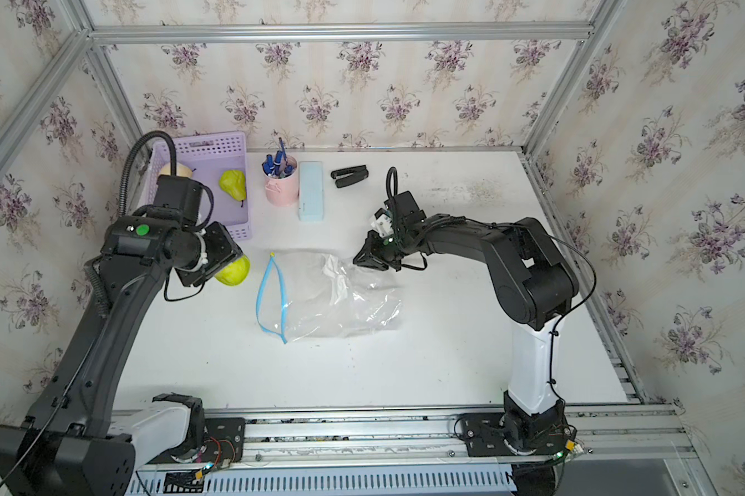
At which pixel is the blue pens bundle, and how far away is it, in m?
(279, 165), 1.076 m
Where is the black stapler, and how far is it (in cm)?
(350, 175), 113.9 cm
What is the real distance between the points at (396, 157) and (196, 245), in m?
0.82
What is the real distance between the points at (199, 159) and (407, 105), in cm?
62.9
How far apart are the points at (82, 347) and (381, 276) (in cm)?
65.2
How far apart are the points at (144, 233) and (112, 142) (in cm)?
73.1
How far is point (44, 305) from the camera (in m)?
0.83
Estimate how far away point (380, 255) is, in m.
0.90
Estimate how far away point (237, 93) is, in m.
1.12
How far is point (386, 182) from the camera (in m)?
0.86
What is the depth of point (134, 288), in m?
0.45
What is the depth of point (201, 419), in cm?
66.9
